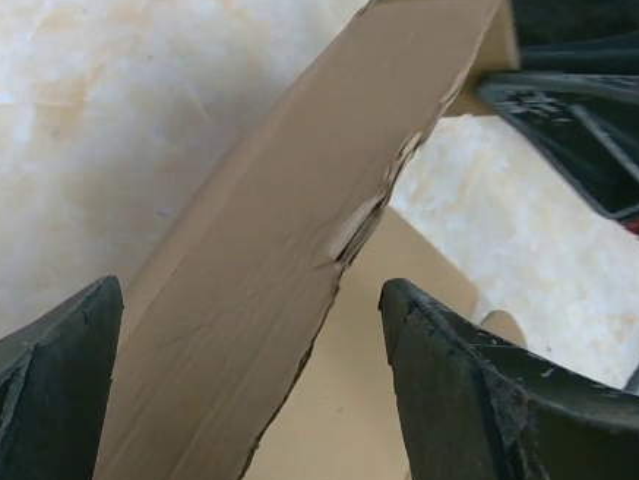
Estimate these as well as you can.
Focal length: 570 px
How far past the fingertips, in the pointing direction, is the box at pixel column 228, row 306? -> Approximately 0.6 centimetres
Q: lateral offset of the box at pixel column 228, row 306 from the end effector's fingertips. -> Left by 0.8 centimetres
